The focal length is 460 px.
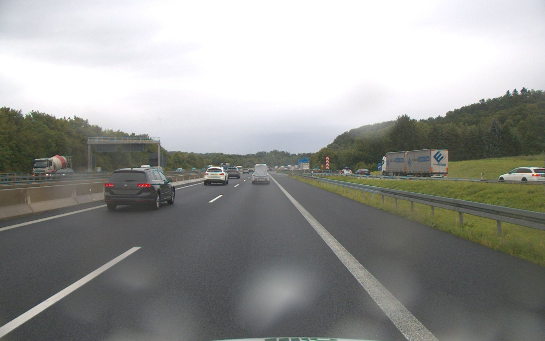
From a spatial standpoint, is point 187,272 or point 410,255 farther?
point 410,255

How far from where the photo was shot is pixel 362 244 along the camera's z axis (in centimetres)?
956

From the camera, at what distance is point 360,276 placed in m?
6.65

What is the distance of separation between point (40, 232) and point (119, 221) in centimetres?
267

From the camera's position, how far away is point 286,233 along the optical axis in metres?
11.0

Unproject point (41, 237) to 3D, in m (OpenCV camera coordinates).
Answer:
(-5.14, 1.45, 9.99)

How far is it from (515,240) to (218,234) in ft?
20.8

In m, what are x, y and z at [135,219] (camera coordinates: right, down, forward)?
(-4.60, 1.61, 14.95)

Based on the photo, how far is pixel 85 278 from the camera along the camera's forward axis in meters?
6.27

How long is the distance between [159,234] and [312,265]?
15.4 ft

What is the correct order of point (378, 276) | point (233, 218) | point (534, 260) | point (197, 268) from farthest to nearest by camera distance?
point (233, 218)
point (534, 260)
point (197, 268)
point (378, 276)

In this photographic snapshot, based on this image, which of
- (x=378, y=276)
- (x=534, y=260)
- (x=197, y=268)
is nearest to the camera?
(x=378, y=276)

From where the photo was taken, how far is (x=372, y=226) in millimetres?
12685

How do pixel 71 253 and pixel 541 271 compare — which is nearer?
pixel 541 271

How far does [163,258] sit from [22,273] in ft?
6.73

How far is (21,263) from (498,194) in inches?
658

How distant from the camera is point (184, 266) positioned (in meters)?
7.20

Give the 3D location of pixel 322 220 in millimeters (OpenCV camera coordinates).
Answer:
(1385, 1522, 13934)

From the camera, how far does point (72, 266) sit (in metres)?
7.04

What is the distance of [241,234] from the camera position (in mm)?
10821

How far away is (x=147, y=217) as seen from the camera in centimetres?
1428

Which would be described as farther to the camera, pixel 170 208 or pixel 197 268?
pixel 170 208

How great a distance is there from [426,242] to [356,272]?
3565mm
